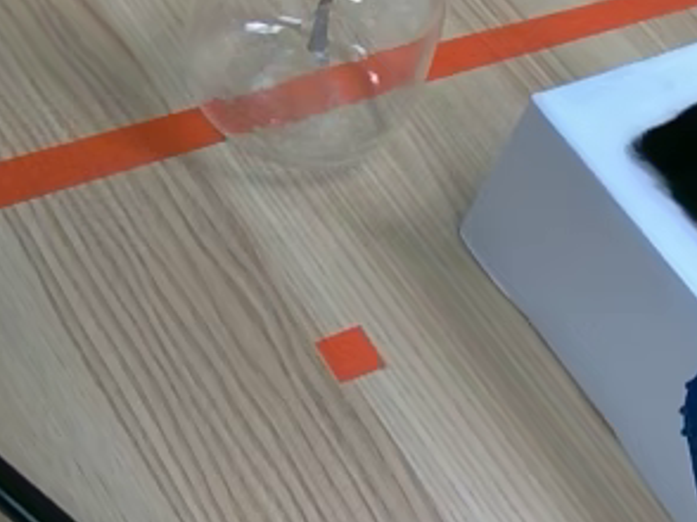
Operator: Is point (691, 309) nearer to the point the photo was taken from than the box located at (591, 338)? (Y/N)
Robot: Y
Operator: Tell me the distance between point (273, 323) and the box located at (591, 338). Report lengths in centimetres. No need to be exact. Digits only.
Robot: 12
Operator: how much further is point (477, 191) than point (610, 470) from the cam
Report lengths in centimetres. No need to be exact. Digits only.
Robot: 7
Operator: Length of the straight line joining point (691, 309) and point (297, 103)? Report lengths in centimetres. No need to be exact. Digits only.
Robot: 16
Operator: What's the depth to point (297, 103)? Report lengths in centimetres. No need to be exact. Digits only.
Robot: 35
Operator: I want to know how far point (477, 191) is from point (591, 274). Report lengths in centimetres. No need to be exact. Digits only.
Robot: 9
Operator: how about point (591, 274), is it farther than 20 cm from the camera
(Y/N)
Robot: Y
